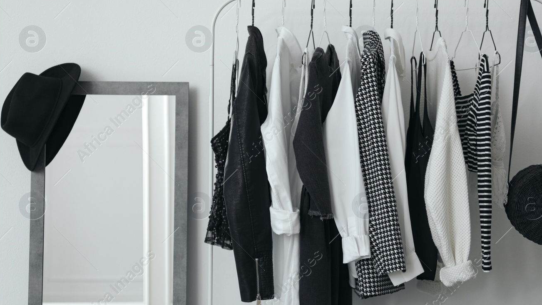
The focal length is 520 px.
| the knit sweater sleeve @ (448, 186) measured length | 0.55 m |
| straight-line distance the black felt hat @ (41, 111) to the knit sweater sleeve @ (448, 186) | 1.09 m |
| less depth (the knit sweater sleeve @ (448, 186) vs the black felt hat @ (41, 111)) | The knit sweater sleeve |
